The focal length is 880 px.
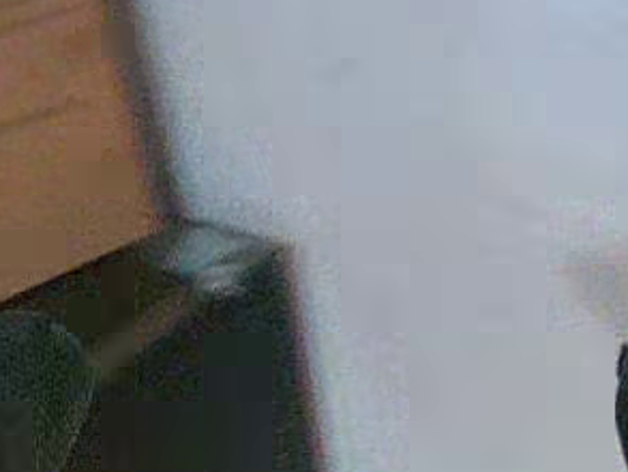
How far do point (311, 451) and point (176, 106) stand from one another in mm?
307

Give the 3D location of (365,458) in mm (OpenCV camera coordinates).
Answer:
(43, 189, 732)

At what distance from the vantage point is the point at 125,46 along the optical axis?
65.2 cm

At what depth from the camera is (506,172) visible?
497mm

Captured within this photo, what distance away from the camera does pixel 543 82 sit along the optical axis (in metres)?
0.46

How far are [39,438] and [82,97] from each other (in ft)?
1.76

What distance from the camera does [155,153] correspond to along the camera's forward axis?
0.69 m

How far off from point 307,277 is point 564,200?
0.23 m

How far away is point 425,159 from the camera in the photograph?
1.740ft

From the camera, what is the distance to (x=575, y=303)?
0.51 m

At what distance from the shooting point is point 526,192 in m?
0.49

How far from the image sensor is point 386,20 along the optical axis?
50.2 centimetres

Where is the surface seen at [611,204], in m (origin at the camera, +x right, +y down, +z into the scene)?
(0.155, -0.016, 0.464)

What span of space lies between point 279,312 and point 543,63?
278mm

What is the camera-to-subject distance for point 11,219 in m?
0.59

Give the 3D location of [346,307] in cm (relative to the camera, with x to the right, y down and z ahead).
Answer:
(2.3, 5.4, 64.6)
